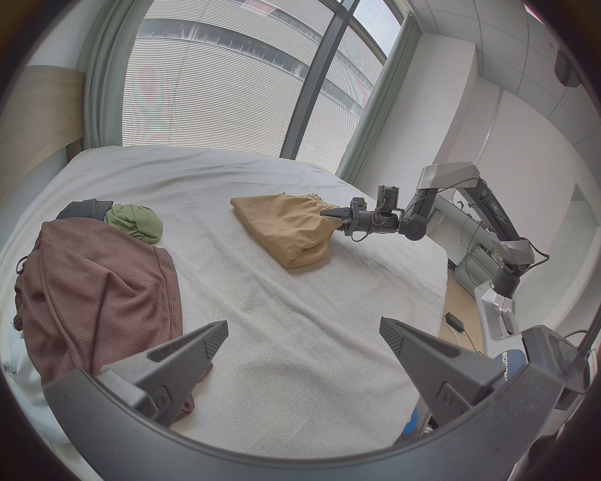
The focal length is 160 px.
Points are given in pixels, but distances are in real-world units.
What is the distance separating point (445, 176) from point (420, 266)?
0.407 meters

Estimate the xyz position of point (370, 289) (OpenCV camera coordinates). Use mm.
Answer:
(163, 113, 353)

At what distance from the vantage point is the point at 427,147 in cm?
141.3

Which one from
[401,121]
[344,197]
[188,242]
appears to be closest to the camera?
[188,242]

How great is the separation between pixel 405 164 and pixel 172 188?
7.302ft

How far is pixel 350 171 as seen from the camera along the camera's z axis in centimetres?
189.3

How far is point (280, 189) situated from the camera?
638 millimetres

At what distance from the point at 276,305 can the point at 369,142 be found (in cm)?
216.1

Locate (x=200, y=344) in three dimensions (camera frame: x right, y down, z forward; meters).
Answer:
(-0.049, 0.050, 0.062)

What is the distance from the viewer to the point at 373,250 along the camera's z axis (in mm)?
510

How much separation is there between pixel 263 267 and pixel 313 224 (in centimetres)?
16.7

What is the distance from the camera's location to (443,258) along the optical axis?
0.754 meters

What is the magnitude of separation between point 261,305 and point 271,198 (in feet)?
0.999

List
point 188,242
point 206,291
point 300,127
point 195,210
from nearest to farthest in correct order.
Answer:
1. point 206,291
2. point 188,242
3. point 195,210
4. point 300,127

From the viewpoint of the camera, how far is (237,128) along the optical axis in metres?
1.064

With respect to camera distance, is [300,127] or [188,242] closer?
[188,242]

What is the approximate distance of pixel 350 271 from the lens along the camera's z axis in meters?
0.383

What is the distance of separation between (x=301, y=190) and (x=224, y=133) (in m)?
0.881

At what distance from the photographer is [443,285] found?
0.503 meters

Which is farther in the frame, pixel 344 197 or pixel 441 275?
pixel 344 197

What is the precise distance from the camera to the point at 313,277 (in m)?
0.329

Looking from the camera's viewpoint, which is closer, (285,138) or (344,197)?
(344,197)

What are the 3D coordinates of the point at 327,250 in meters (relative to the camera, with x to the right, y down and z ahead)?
(0.065, 0.024, 0.393)
